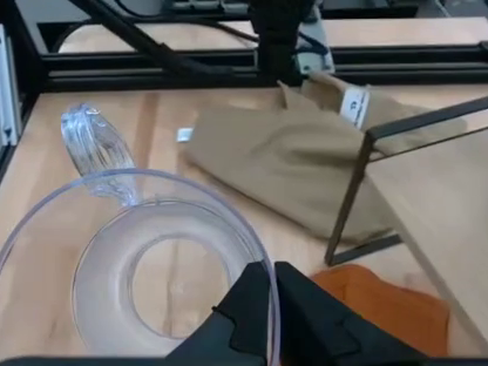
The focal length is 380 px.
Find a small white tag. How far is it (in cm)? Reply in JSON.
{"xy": [353, 109], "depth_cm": 49.5}
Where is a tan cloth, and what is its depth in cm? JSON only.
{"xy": [280, 153], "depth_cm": 47.5}
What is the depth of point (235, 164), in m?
0.46
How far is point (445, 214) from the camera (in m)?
0.26
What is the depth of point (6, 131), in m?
0.51
